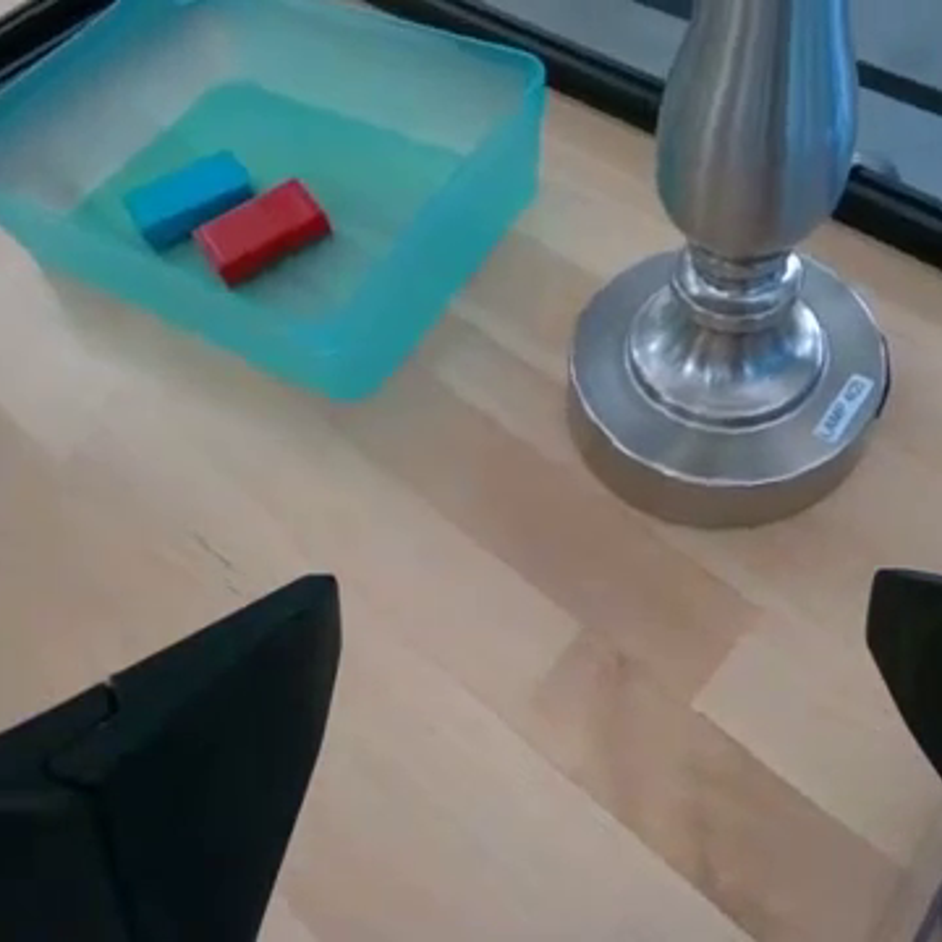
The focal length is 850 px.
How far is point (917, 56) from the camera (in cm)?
177.5
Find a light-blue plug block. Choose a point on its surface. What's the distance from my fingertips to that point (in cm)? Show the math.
Where the fingertips would meet: pixel (618, 613), depth ~ 10.9 cm
Light-blue plug block: pixel (205, 187), depth ~ 45.2 cm
Forward = object depth - fingertip depth = 45.2 - 10.9 = 34.3 cm
Right of the fingertips ~ -18.6 cm
Down from the fingertips ~ -16.8 cm
Distance = sqrt(forward**2 + right**2 + down**2) = sqrt(34.3**2 + (-18.6)**2 + (-16.8)**2) = 42.5 cm
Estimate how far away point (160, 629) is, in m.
0.342
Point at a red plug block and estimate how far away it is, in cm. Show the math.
Location: (273, 223)
Edge pixels: (207, 261), (316, 202)
Size in the image = sqrt((316 - 207)**2 + (261 - 202)**2) = 124 px
Actual size ~ 6.2 cm
Distance = focal length * actual size / size in the image = 850 * 6.2 / 124 = 42.5 cm
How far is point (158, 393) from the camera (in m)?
0.405
